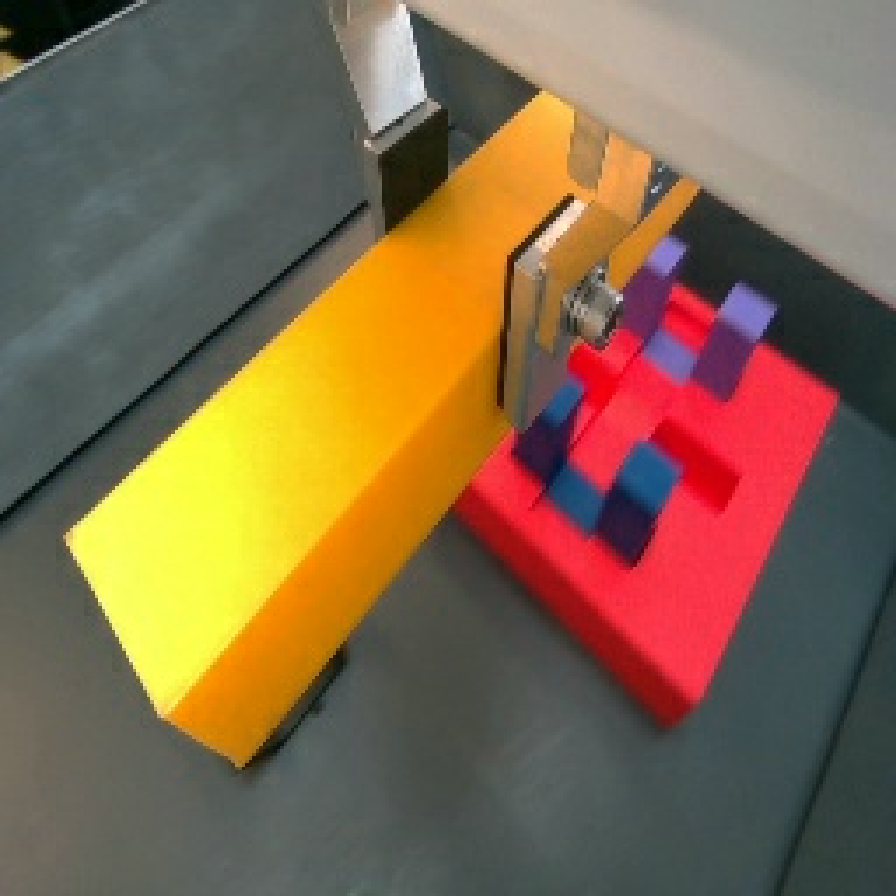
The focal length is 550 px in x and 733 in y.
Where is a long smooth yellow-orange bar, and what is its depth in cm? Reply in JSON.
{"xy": [236, 561], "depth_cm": 10.5}
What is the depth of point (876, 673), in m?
0.37
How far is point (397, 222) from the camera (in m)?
0.15
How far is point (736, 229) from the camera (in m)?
0.47
